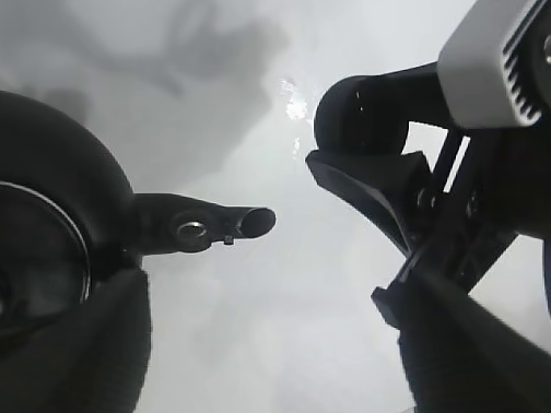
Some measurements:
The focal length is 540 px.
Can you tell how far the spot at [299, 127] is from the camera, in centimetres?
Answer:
34.1 cm
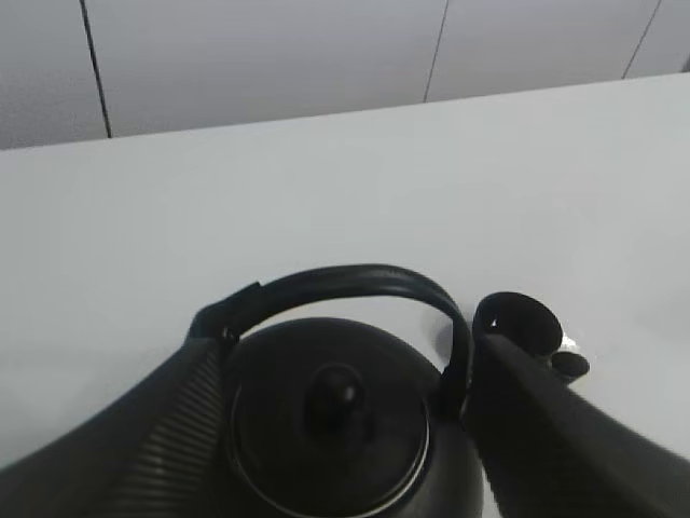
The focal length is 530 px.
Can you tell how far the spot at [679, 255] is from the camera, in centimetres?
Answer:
44.7 cm
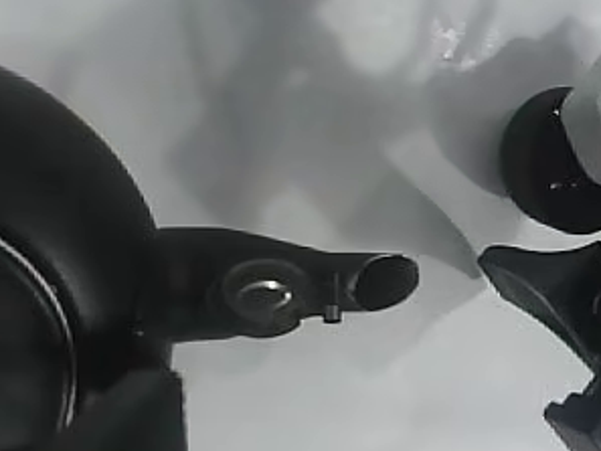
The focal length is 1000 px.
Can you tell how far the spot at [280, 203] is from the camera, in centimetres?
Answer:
32.2 cm
